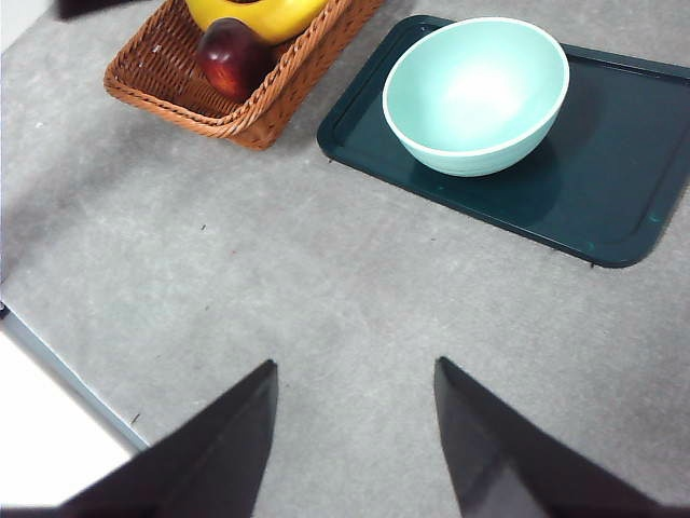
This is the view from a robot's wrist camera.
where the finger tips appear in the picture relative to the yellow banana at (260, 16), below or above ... Below.
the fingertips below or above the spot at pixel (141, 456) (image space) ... Above.
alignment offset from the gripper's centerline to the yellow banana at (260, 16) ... Left 85 mm; up 116 mm.
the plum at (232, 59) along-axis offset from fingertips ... 334 mm.
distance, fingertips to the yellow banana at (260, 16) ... 415 mm.
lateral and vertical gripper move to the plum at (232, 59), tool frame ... Left 101 mm; up 79 mm.
